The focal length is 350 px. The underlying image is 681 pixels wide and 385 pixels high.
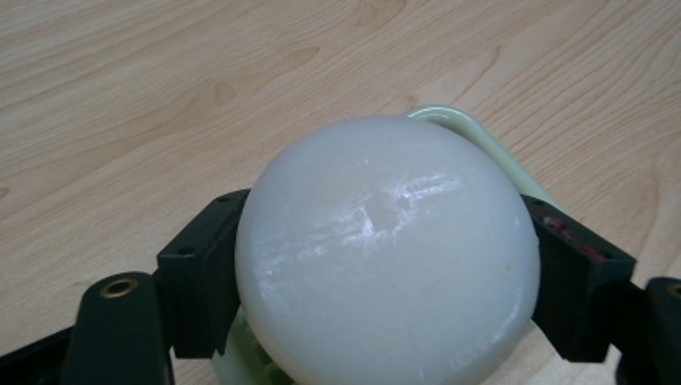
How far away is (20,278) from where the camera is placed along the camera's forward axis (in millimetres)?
137

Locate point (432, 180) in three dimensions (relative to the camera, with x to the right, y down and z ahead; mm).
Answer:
(20, -2, 75)

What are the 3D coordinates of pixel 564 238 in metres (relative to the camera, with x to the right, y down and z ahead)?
(0.047, 0.010, 0.072)

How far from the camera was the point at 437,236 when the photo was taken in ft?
0.230

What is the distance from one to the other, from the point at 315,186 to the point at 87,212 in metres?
0.129

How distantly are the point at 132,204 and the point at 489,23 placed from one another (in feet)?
0.712

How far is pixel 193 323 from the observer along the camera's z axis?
6.8 cm

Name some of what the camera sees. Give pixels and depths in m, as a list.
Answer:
- white round soap bar (386, 259): 0.069 m

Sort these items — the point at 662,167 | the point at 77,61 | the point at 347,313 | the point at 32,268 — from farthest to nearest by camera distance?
1. the point at 77,61
2. the point at 662,167
3. the point at 32,268
4. the point at 347,313

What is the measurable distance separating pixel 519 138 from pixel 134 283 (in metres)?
0.171

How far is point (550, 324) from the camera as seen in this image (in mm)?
76

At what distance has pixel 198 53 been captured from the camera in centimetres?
19.1

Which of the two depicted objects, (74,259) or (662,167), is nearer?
(74,259)

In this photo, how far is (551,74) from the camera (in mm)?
190

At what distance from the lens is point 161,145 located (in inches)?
6.50

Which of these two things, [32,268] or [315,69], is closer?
[32,268]

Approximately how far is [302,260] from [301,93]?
0.423ft

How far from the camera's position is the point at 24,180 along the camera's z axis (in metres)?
0.156
